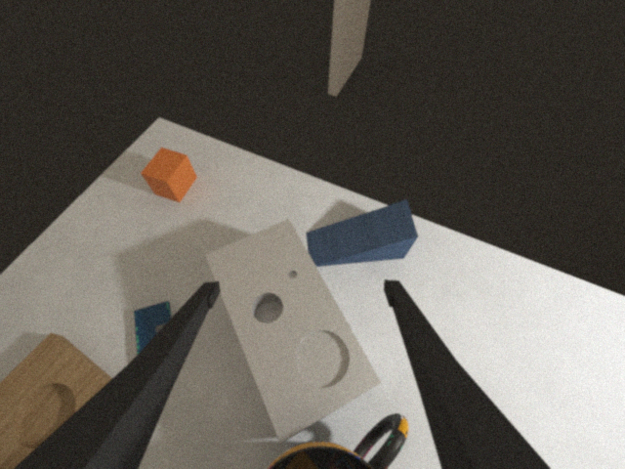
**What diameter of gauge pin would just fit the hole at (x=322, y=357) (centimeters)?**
4.5

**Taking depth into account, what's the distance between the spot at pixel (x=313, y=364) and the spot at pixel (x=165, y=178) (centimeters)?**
26.9

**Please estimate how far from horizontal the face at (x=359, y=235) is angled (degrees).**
26

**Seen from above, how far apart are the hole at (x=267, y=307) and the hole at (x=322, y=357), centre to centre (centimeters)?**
6.3

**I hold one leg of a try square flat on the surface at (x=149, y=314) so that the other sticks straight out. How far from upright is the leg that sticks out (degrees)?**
0

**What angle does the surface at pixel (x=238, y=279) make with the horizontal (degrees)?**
0

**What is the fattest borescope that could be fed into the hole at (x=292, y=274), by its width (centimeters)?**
0.8

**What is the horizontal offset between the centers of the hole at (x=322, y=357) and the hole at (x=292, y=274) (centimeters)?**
7.8

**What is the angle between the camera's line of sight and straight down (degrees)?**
29

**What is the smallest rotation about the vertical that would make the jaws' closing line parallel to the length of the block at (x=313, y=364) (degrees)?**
62

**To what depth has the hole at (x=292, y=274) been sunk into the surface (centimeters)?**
0.5

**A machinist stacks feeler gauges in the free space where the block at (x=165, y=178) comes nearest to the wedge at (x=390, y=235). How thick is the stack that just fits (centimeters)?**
16.6

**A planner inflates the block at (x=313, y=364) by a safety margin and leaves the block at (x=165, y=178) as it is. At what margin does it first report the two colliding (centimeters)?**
12.2

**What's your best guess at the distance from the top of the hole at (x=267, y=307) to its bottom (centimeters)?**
2.6

